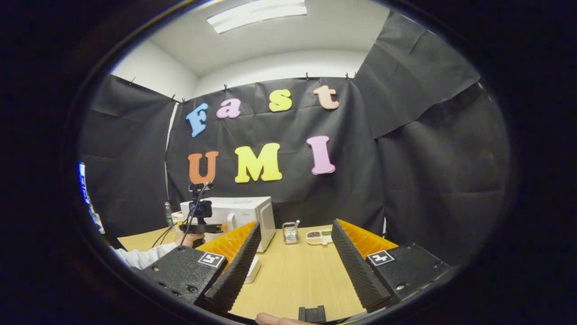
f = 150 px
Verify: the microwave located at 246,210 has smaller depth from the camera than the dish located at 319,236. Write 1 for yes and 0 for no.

1

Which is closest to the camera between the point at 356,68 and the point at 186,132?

The point at 186,132

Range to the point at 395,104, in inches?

About 24 inches

